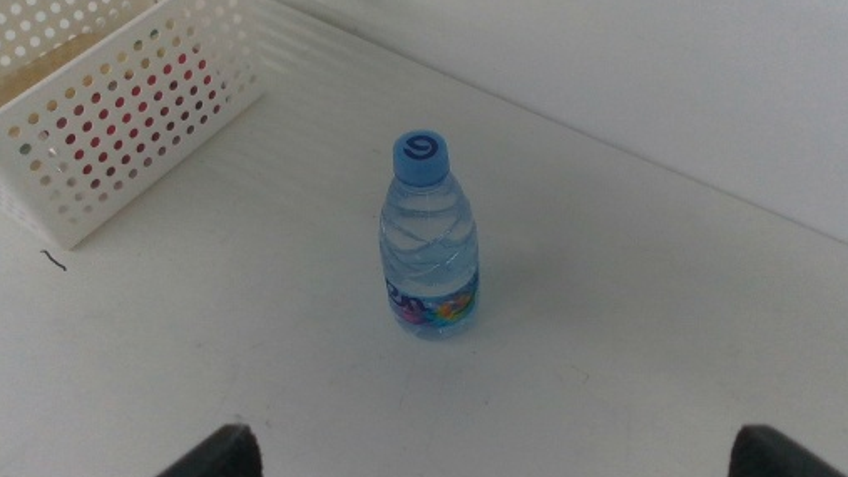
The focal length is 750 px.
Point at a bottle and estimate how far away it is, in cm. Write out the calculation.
Position in the image: (429, 245)
Endpoints: (380, 235), (475, 235)
Apparent size = 475 − 380 = 95 px
True size ≈ 5.9 cm
Distance from the camera = focal length × true size / apparent size = 750 × 5.9 / 95 = 46.6 cm
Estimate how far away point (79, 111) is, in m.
0.520
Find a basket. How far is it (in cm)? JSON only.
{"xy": [72, 148], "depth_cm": 52.9}
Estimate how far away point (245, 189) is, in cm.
63.0
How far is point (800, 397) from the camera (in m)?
0.510
